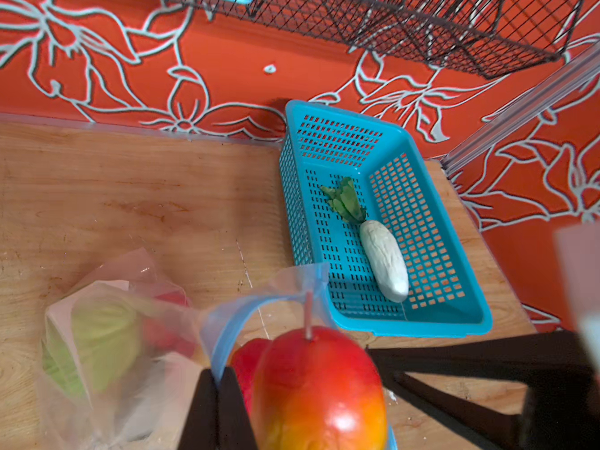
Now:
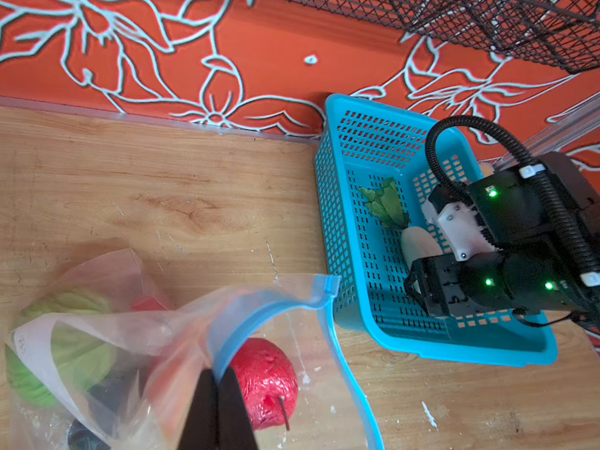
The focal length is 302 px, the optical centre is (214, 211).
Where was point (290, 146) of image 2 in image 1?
[256, 149]
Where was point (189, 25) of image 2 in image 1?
[153, 38]
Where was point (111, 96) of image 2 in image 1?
[80, 106]
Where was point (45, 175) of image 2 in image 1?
[15, 185]
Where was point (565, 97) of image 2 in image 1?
[494, 99]
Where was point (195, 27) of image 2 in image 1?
[159, 39]
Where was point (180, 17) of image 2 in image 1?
[144, 30]
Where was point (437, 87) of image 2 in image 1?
[385, 92]
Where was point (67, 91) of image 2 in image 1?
[35, 102]
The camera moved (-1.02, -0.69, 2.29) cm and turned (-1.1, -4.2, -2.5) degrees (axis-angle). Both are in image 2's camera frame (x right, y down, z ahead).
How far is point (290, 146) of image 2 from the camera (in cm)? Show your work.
In image 1: (256, 149)
Lens distortion: small
With the camera's turn undone = (256, 149) rotated by (1.1, 4.2, 2.5) degrees = (282, 144)
Parallax in x = 282 - 290 = -8 px, too small to triangulate
Depth by eye ≈ 55.5 cm
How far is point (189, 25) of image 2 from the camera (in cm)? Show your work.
In image 1: (153, 38)
Lens distortion: small, but non-square pixels can throw off triangulation
Depth by eye ≈ 40.3 cm
